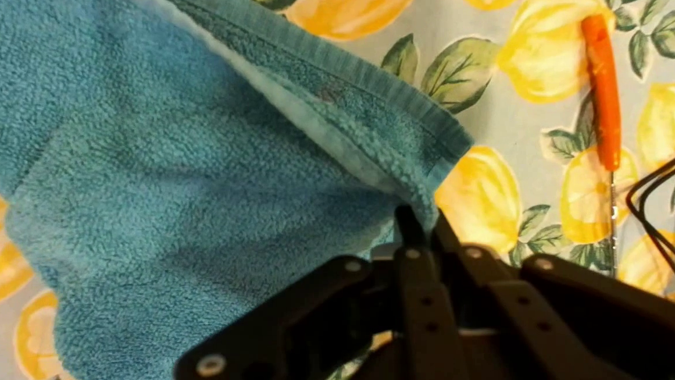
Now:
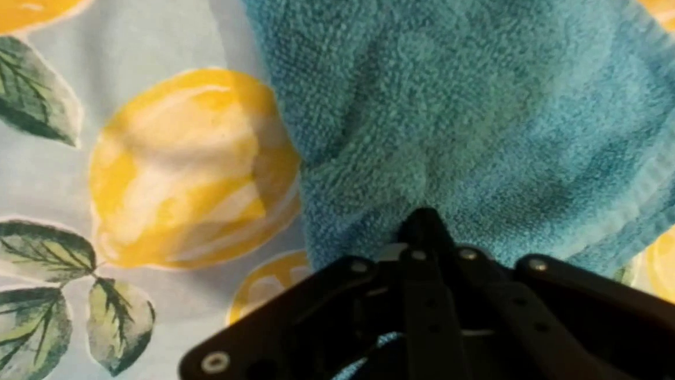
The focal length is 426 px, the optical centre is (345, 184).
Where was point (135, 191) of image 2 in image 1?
out of view
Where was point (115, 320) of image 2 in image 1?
out of view
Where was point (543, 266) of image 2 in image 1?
on the gripper
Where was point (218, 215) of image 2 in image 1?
out of view
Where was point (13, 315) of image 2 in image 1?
out of view
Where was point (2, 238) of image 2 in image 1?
out of view
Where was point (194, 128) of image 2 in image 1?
out of view
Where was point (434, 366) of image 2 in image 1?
on the gripper
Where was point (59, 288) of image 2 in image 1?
out of view
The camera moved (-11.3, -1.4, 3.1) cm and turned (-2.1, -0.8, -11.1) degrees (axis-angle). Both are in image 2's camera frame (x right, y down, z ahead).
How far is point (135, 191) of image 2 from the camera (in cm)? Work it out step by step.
Same point in image 1: out of view, so can't triangulate
Depth: about 14.2 cm
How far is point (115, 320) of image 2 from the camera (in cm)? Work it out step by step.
Same point in image 1: out of view, so can't triangulate
Depth: about 15.6 cm
